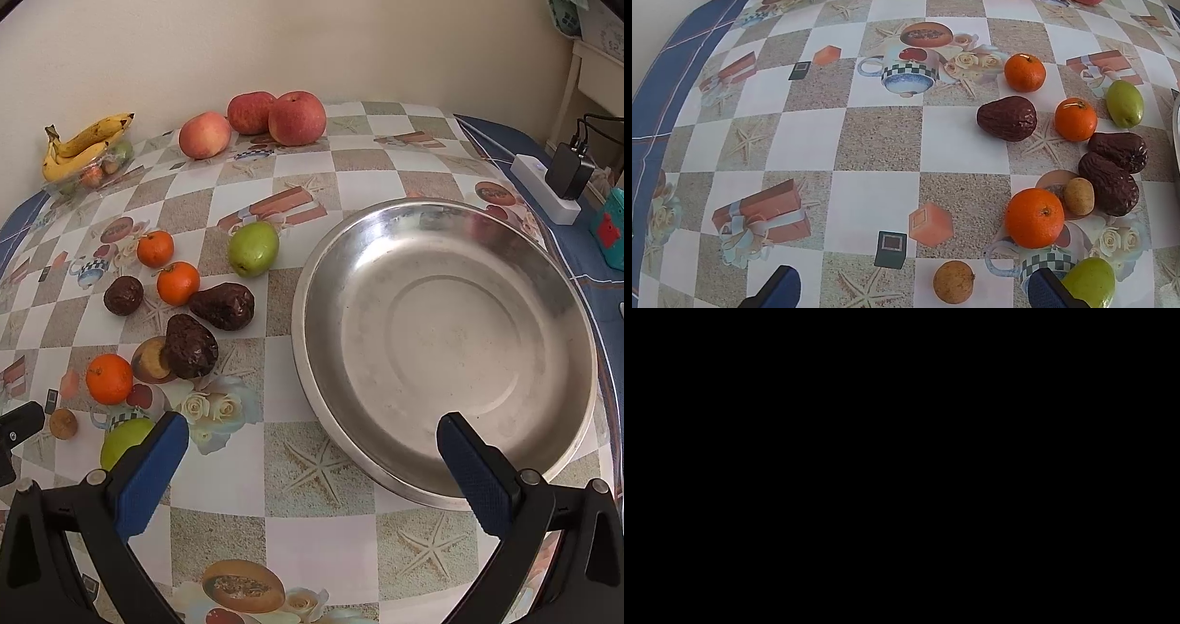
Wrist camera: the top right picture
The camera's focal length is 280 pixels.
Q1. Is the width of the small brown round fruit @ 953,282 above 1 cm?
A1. Yes.

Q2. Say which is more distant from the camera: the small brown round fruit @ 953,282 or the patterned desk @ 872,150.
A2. The patterned desk.

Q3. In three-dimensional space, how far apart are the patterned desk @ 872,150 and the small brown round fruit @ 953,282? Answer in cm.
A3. 11.2 cm.

